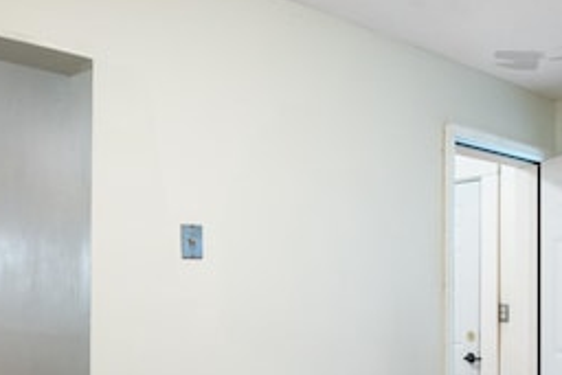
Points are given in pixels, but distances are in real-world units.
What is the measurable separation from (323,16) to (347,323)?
1.23 meters

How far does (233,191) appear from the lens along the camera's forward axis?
2.60 meters

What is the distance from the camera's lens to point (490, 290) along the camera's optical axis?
3995 mm

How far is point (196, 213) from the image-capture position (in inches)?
98.7

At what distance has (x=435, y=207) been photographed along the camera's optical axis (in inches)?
126

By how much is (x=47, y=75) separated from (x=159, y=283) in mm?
844

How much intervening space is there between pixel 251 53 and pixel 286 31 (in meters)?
0.20

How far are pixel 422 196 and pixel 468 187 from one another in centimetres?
120

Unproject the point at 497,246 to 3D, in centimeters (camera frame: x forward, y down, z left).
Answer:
(400, 34, -127)

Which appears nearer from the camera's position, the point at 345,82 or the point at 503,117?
the point at 345,82

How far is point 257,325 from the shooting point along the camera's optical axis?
259 centimetres

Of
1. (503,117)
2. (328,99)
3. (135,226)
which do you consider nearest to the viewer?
(135,226)

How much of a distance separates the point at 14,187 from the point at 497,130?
218 centimetres

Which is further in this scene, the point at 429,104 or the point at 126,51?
the point at 429,104

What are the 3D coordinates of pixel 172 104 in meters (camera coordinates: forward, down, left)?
(2.51, -0.26, 0.34)

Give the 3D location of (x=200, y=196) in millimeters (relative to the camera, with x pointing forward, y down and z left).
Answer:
(2527, 39, 257)

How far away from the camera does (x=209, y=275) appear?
2508 millimetres

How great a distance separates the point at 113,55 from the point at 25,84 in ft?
2.01

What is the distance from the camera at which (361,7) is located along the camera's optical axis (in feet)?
9.43

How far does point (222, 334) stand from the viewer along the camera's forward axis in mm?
2506

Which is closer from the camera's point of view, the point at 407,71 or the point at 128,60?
the point at 128,60

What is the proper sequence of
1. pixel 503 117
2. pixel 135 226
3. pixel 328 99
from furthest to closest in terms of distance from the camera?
pixel 503 117
pixel 328 99
pixel 135 226

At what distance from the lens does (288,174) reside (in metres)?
2.76
